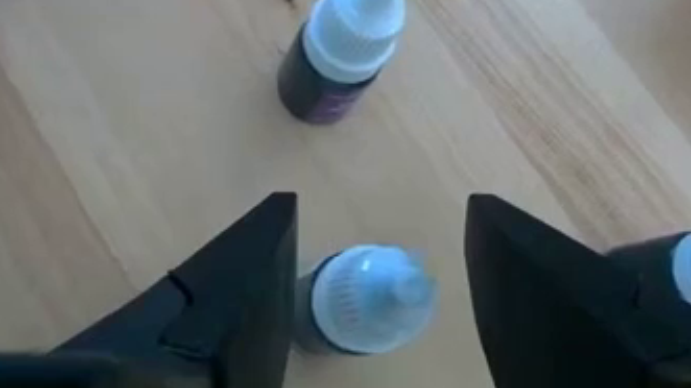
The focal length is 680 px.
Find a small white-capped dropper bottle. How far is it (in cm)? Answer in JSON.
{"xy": [366, 301], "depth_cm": 10.4}
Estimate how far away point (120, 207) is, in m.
0.139
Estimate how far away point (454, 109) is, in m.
0.168
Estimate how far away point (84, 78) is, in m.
0.146
